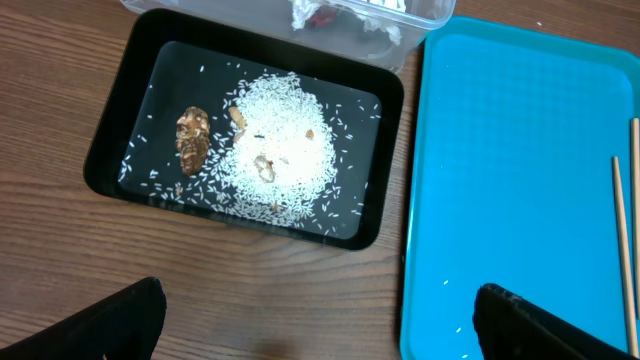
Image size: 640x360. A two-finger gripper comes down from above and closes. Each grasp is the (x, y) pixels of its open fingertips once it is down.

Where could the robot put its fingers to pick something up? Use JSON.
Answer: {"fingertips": [[172, 145], [221, 140]]}

